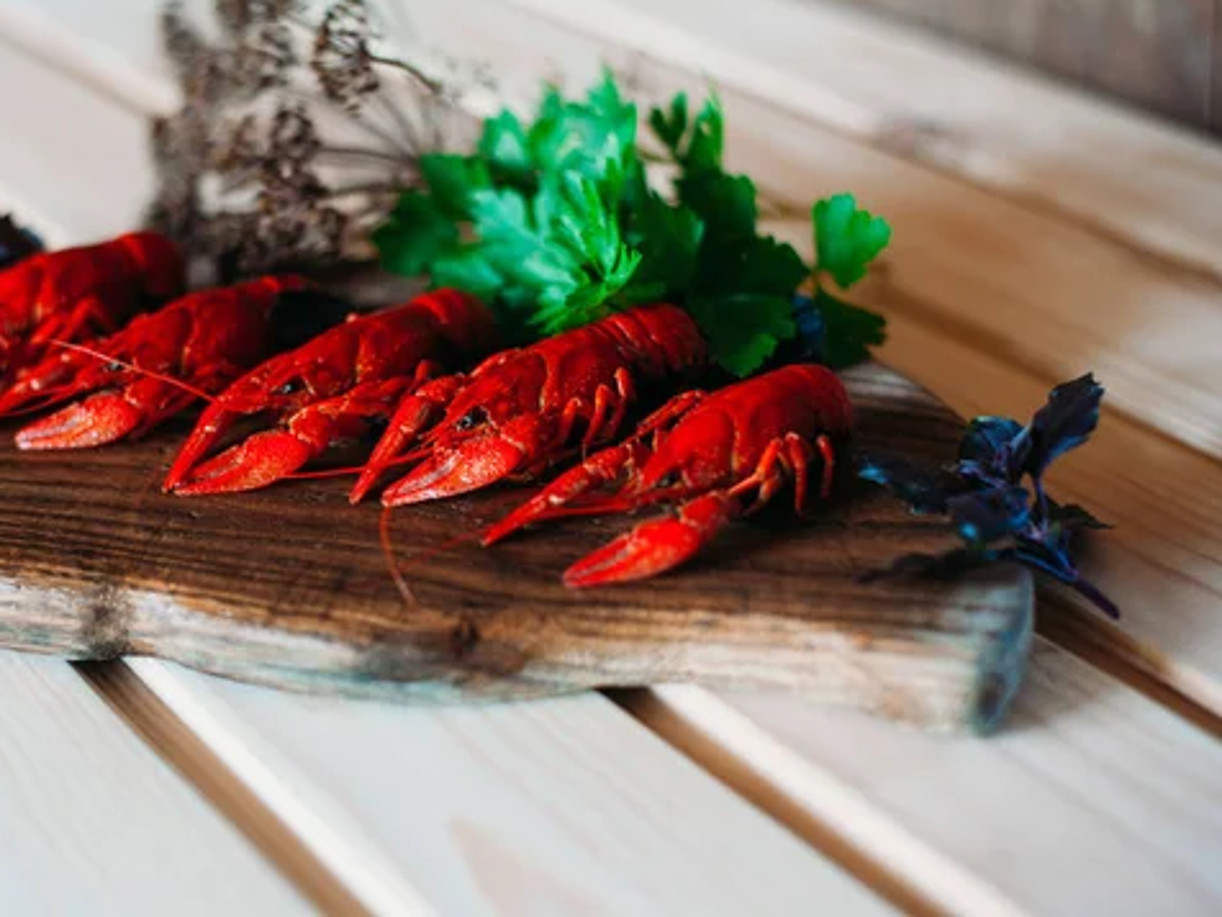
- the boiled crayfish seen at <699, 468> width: 3.7 cm
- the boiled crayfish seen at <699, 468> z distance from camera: 71.0 cm
